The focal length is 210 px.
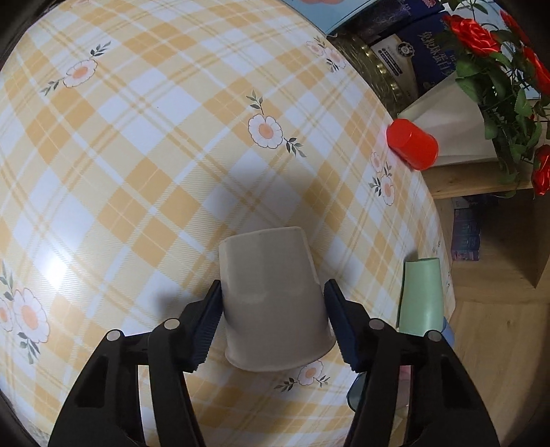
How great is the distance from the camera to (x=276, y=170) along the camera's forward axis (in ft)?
0.50

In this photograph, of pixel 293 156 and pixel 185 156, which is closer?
pixel 185 156

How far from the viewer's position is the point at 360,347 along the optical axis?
0.07 m

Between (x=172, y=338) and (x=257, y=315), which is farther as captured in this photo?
(x=257, y=315)

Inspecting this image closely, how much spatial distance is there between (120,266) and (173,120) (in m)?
0.10

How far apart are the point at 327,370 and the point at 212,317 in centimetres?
15.6

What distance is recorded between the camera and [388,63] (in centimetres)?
34.6

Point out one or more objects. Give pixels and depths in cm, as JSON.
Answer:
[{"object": "beige cup", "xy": [273, 299], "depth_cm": 8.9}]

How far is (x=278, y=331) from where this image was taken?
0.09 metres

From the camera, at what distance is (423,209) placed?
1.004 feet

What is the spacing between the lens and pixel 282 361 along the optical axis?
0.08 meters

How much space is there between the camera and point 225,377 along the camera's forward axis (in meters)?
0.12

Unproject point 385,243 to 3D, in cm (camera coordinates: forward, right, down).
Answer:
(22.7, 13.2, 1.9)

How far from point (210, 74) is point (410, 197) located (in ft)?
1.01

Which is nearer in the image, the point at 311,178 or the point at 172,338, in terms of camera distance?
the point at 172,338

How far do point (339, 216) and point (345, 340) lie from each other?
12.8cm

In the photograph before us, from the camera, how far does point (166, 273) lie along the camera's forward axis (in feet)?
0.37

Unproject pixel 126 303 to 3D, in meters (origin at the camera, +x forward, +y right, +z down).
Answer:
(0.097, -0.087, 0.045)
